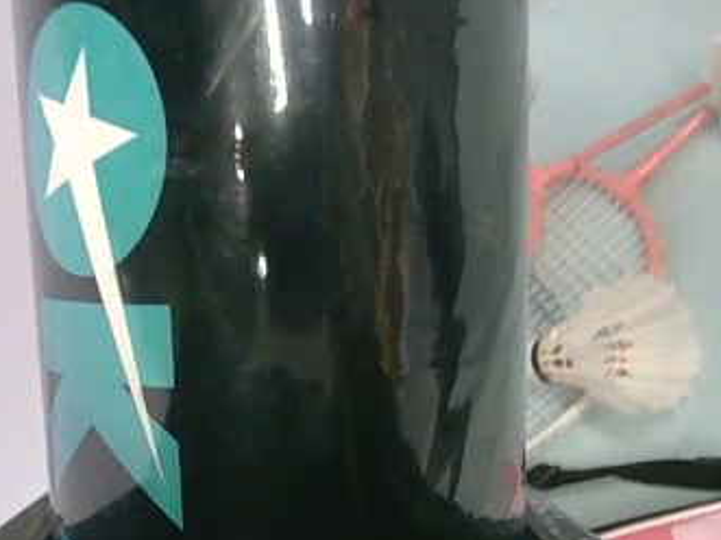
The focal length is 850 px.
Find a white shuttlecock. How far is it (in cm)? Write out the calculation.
Pixel: (626, 349)
Opposite edges: (596, 403), (654, 276)
Size in the image = √((654 - 596)² + (403 - 276)²) = 140 px
Actual size ≈ 6.6 cm
Depth = focal length · actual size / size in the image = 850 · 6.6 / 140 = 40.1 cm
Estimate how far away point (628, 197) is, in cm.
47.9
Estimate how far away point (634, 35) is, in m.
0.544
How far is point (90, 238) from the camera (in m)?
0.090
